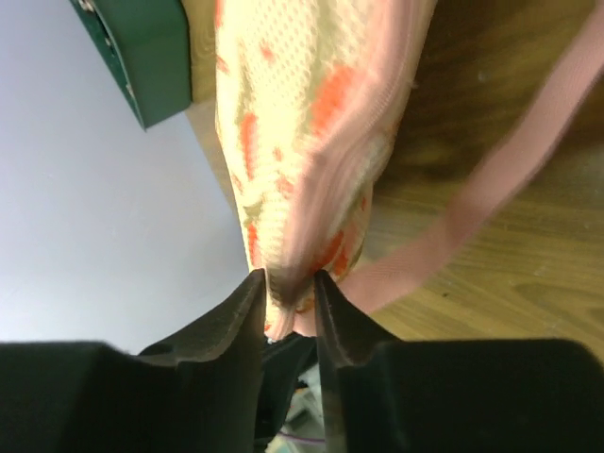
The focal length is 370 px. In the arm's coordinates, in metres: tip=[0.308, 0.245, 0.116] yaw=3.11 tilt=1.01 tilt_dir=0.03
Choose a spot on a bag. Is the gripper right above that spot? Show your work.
Bag: at (315, 75)
Where the gripper would land: (462, 180)
Error right in the picture ≈ -0.016 m
Error up in the picture ≈ 0.073 m
Picture right, in the arm's axes = (cos(yaw), sin(yaw)) = (cos(3.11), sin(3.11)) = (-1.000, 0.032)
Picture up, in the arm's axes = (-sin(yaw), cos(yaw)) = (-0.032, -1.000)
Move = error right · picture right + error up · picture up = -0.016 · (-1.000, 0.032) + 0.073 · (-0.032, -1.000) = (0.014, -0.074) m
New position = tip + move = (0.308, 0.245) + (0.014, -0.074) = (0.322, 0.171) m
Distance to move = √(0.014² + (-0.074)²) = 0.075 m
Lined up (within 0.02 m)? 0.075 ≥ 0.02, so no
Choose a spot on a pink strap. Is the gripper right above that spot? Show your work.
Pink strap: at (511, 165)
Where the gripper would land: (462, 180)
Error right in the picture ≈ 0.017 m
Error up in the picture ≈ 0.025 m
Picture right, in the arm's axes = (cos(yaw), sin(yaw)) = (cos(3.11), sin(3.11)) = (-1.000, 0.032)
Picture up, in the arm's axes = (-sin(yaw), cos(yaw)) = (-0.032, -1.000)
Move = error right · picture right + error up · picture up = 0.017 · (-1.000, 0.032) + 0.025 · (-0.032, -1.000) = (-0.018, -0.024) m
New position = tip + move = (0.308, 0.245) + (-0.018, -0.024) = (0.290, 0.221) m
Distance to move = √((-0.018)² + (-0.024)²) = 0.030 m
Lined up (within 0.02 m)? 0.030 ≥ 0.02, so no
